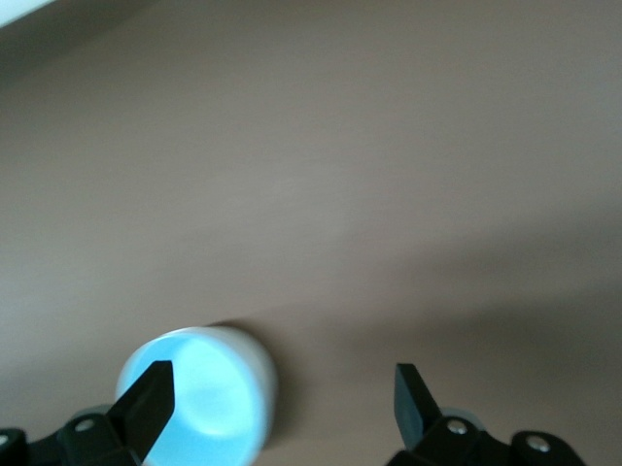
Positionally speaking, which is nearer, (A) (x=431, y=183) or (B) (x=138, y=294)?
(A) (x=431, y=183)

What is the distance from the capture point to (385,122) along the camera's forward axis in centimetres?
30.0

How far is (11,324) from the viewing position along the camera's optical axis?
1.285ft

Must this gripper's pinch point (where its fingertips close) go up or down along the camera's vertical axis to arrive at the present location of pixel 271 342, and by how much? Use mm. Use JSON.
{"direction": "down", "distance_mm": 34}

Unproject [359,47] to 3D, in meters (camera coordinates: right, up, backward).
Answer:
(0.037, 0.152, -0.303)

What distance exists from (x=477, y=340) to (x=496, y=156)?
5.57 inches

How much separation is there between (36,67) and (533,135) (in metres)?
0.463

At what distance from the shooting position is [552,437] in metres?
0.096

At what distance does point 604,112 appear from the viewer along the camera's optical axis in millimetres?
265

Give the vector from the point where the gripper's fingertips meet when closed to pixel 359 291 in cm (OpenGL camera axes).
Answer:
(4.8, 1.3, -14.6)

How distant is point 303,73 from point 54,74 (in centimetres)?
25.7

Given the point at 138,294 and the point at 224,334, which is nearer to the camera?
the point at 224,334

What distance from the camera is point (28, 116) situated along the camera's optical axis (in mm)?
379

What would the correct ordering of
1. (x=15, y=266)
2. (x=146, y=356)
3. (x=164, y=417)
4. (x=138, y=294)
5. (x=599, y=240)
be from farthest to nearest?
(x=15, y=266) > (x=138, y=294) > (x=146, y=356) > (x=599, y=240) > (x=164, y=417)

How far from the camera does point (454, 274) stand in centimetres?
29.2

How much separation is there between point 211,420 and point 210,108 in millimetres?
270

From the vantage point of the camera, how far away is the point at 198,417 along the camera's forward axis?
1.037 ft

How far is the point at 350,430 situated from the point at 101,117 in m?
0.367

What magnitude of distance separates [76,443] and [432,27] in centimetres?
32.8

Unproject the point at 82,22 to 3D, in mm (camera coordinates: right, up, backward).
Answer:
(-225, 206, -362)

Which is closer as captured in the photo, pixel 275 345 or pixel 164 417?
pixel 164 417

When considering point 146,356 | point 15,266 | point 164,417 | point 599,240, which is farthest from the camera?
point 15,266

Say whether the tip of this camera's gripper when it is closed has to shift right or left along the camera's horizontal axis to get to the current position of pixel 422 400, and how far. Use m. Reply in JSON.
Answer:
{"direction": "right", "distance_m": 0.045}

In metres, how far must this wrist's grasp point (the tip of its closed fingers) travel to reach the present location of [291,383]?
0.176

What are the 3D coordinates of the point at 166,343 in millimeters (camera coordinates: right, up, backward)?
(-120, -89, -306)

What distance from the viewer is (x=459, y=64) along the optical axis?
0.939 feet

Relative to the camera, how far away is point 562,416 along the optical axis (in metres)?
0.278
